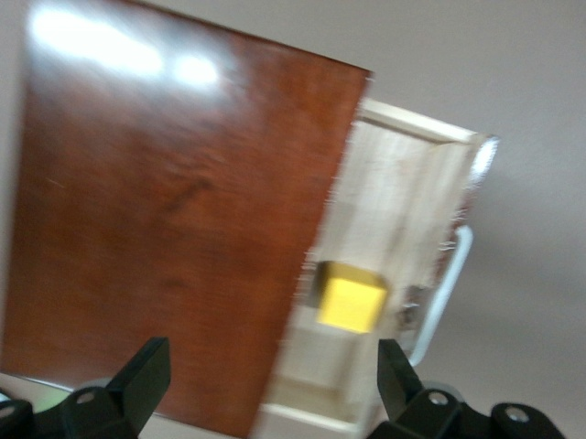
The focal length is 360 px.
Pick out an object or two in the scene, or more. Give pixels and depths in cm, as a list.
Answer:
- box (166, 230): 29.1 cm

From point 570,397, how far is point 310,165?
0.58m

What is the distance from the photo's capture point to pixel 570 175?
47.3cm

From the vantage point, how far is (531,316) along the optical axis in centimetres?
51.5

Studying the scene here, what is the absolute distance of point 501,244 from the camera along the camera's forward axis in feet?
1.63

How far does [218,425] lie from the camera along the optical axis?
1.079ft

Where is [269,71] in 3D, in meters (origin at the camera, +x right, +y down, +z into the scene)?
(-0.019, -0.113, 0.262)

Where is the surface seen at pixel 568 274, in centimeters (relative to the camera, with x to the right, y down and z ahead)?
(38.8, 7.3, 50.1)

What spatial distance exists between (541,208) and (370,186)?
0.27m

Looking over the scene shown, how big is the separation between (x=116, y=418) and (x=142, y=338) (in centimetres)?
24.7

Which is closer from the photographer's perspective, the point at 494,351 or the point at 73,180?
the point at 73,180

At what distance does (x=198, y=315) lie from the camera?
1.003 feet

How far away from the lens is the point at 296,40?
1.484ft

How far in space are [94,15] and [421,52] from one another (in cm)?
36.8

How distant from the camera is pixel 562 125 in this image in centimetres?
46.1

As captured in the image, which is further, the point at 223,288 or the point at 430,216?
the point at 430,216

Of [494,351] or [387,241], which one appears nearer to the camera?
[387,241]

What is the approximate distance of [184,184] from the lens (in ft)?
0.93
